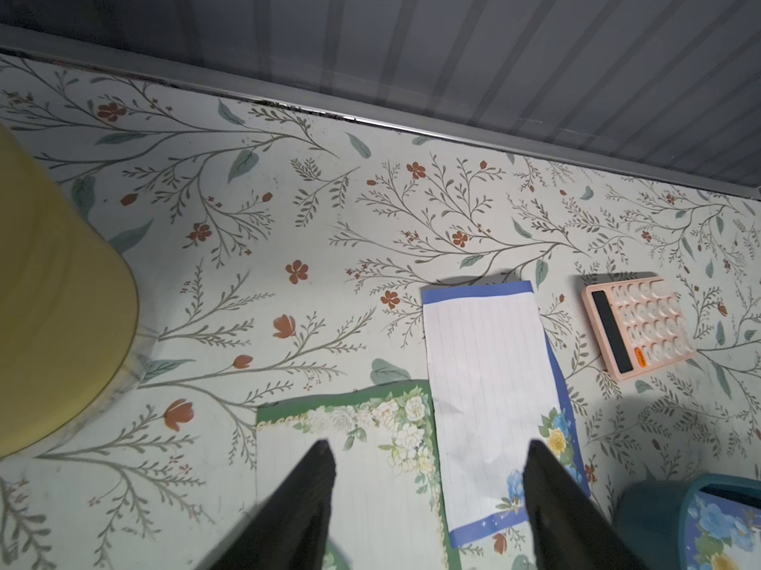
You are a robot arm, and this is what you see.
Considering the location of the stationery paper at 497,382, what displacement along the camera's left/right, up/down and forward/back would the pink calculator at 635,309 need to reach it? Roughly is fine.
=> left: 157 mm, down: 44 mm, back: 78 mm
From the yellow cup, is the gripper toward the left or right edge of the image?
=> right
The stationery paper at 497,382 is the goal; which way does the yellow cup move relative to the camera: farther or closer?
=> farther
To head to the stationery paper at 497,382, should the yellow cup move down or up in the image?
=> down
